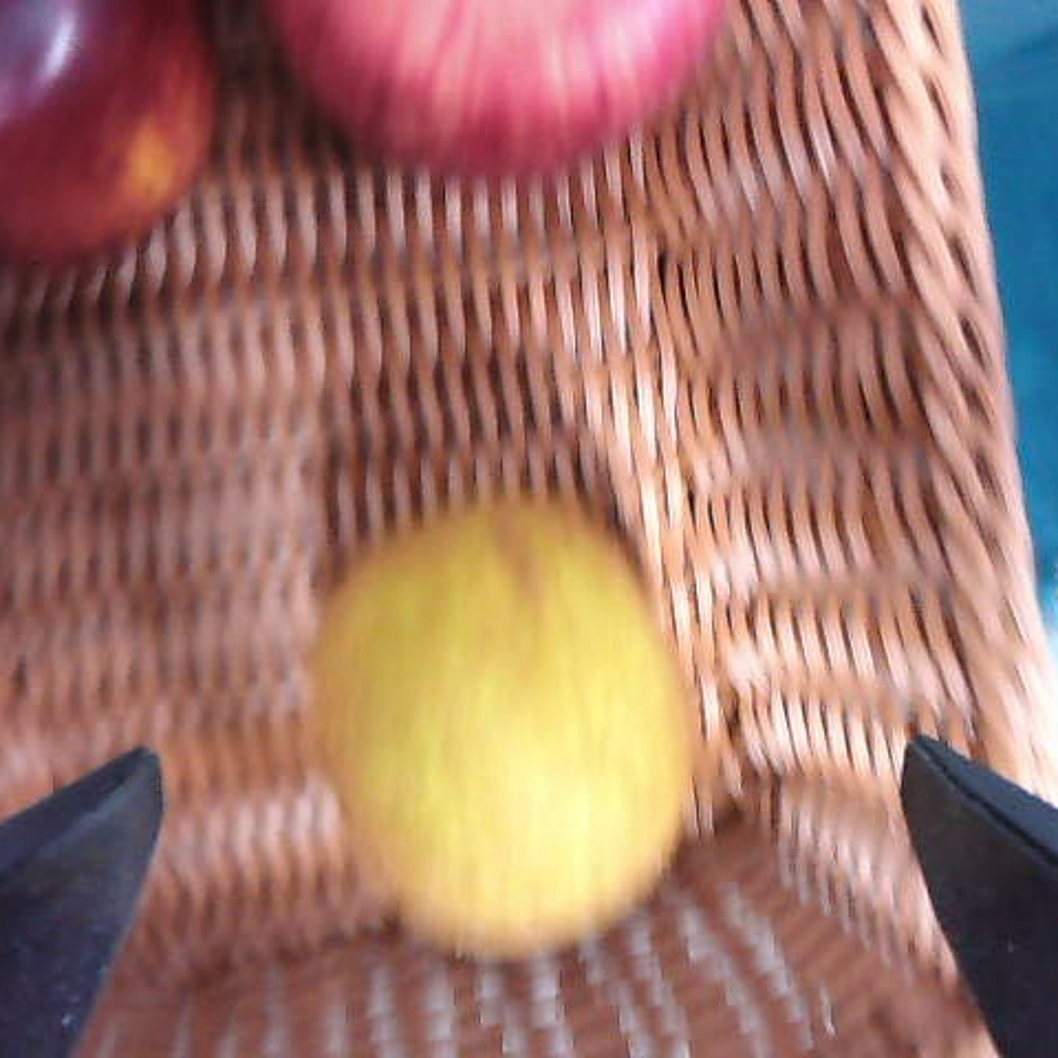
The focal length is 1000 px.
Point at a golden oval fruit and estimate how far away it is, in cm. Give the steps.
Position in the image: (503, 730)
Edge pixels: (421, 527), (592, 933)
Apparent size = √((592 − 421)² + (933 − 527)²) = 441 px
True size ≈ 6.9 cm
Depth = focal length × true size ÷ apparent size = 1000 × 6.9 ÷ 441 = 15.6 cm
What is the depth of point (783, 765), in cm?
19.1
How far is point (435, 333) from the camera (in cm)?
18.4
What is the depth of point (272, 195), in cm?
17.7
